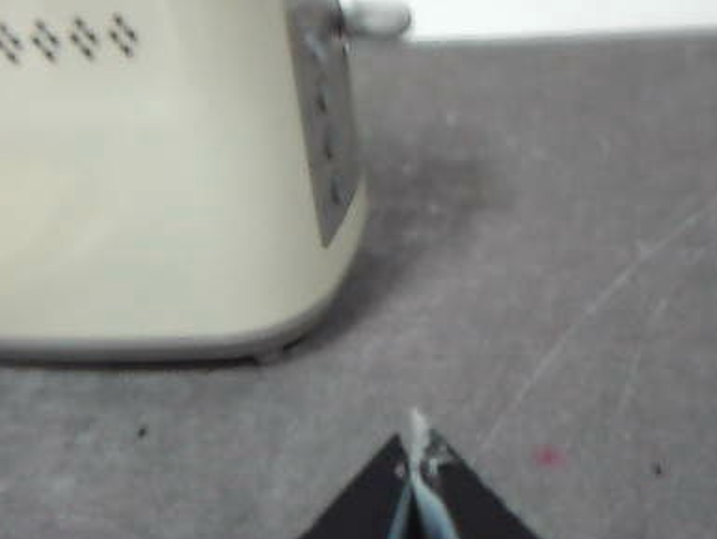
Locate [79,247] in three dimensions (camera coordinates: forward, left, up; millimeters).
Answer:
(336, 108, 9)

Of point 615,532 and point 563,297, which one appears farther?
point 563,297

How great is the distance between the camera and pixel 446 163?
0.537 meters

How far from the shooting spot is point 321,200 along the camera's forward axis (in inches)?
13.95

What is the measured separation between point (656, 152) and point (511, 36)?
0.276m

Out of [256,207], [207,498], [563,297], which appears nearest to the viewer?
[207,498]

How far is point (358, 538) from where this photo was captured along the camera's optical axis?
9.4 centimetres

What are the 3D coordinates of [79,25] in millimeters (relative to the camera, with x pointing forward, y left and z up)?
(288, 92, 80)

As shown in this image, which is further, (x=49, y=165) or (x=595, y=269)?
(x=595, y=269)

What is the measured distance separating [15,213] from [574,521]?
0.235 meters

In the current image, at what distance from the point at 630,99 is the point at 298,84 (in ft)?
1.152

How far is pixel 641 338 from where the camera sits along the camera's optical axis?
35.5cm

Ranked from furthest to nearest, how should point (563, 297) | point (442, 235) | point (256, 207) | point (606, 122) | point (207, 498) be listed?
1. point (606, 122)
2. point (442, 235)
3. point (563, 297)
4. point (256, 207)
5. point (207, 498)

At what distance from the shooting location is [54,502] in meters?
0.311

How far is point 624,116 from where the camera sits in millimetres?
570

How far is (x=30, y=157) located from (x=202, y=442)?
0.123m

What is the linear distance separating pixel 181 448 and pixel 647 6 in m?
0.582

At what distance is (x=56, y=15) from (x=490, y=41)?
524 mm

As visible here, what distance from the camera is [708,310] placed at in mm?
367

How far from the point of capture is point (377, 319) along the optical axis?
39.2 cm

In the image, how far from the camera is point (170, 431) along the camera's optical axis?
0.338m

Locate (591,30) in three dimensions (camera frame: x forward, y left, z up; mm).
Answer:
(737, -206, 211)

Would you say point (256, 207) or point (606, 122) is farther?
point (606, 122)
